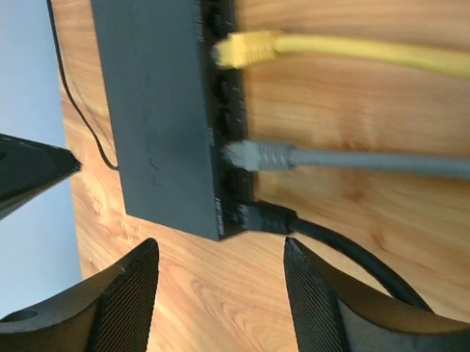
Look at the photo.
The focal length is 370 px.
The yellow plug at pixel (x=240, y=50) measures 12 millimeters across.
